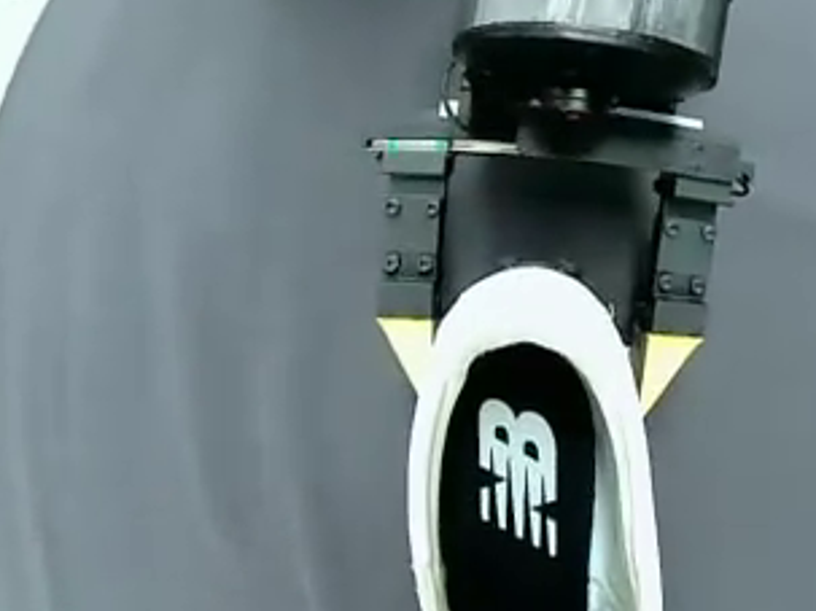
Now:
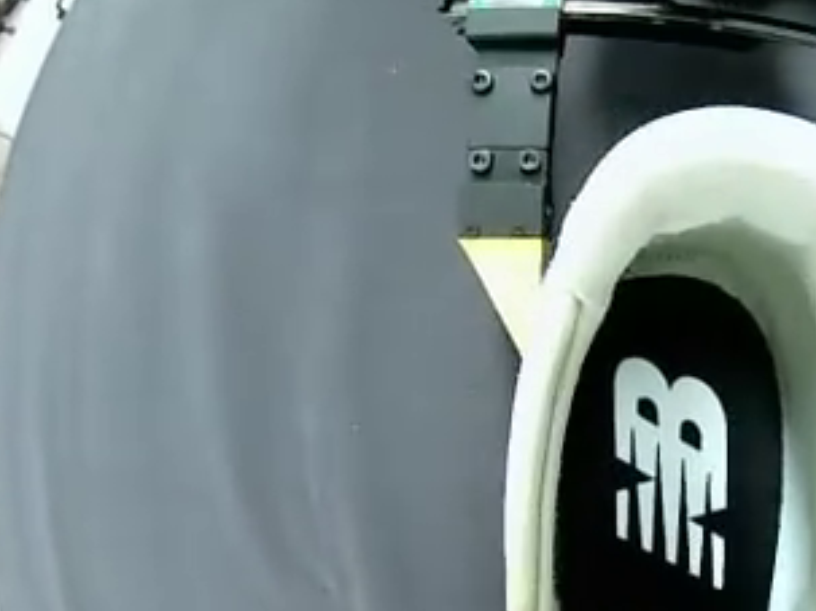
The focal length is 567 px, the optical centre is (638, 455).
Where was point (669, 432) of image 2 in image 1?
[516, 448]
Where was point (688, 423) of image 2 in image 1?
[529, 443]
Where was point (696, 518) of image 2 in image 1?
[535, 507]
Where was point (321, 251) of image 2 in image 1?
[271, 299]
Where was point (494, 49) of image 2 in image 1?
[401, 180]
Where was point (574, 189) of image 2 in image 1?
[464, 258]
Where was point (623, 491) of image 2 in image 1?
[485, 488]
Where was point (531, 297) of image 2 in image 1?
[424, 358]
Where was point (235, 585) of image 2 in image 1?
[203, 564]
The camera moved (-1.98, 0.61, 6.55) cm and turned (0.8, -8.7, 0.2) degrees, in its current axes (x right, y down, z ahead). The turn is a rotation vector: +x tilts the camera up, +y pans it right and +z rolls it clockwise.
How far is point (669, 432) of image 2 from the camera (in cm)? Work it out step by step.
In image 1: (516, 448)
Lens distortion: small
Corrected for the turn = (516, 448) rotated by (-0.8, 8.7, -0.2) degrees = (604, 456)
Disparity in x = 604 - 669 = -65 px
Pixels from centre = 604 - 638 = -34 px
Depth = (focal length * move right - pixels from centre * move ahead) / disparity = (567 * (-1.98) - (-34) * 6.55) / (-65) = (-1122.66 - (-222.7)) / (-65) = -899.96 / (-65) = 13.8 cm
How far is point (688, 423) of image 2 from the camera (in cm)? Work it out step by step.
In image 1: (529, 443)
Lens distortion: small
Corrected for the turn = (529, 443) rotated by (-0.8, 8.7, -0.2) degrees = (616, 451)
Disparity in x = 616 - 688 = -72 px
Pixels from centre = 616 - 638 = -22 px
Depth = (focal length * move right - pixels from centre * move ahead) / disparity = (567 * (-1.98) - (-22) * 6.55) / (-72) = (-1122.66 - (-144.1)) / (-72) = -978.56 / (-72) = 13.6 cm
